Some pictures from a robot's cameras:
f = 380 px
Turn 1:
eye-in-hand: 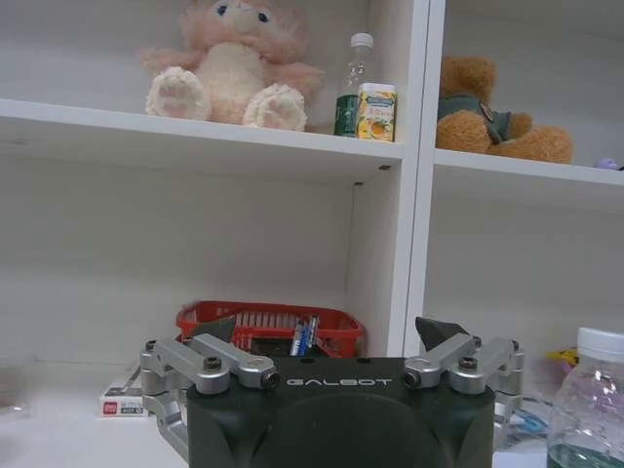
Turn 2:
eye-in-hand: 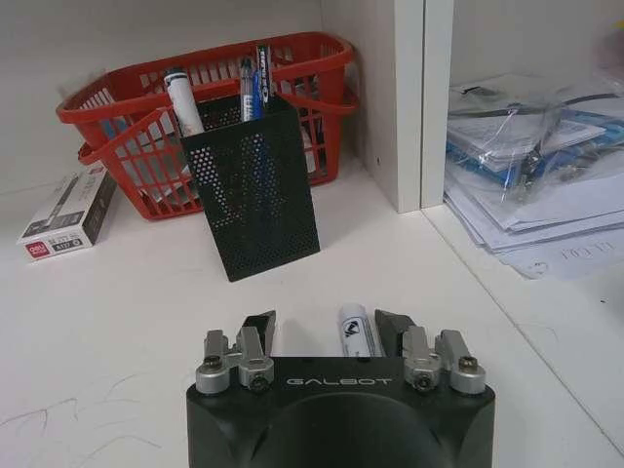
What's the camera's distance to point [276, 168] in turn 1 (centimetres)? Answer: Around 54.7 centimeters.
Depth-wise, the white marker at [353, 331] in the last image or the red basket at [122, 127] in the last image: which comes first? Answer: The white marker.
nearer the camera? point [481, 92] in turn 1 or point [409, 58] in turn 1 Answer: Point [409, 58] in turn 1.
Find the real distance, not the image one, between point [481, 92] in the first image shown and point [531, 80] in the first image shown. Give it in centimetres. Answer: Around 20.6 centimeters.
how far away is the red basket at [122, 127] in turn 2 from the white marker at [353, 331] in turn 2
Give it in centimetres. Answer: Around 23.8 centimeters.
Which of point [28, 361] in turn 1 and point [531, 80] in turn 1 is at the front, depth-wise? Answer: Point [28, 361] in turn 1.
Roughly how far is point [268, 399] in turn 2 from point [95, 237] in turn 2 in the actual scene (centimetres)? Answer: Around 30.9 centimeters.
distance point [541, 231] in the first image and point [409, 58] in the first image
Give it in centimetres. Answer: Around 45.8 centimeters.
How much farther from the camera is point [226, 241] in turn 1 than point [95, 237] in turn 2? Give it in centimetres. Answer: 28.8 centimeters.
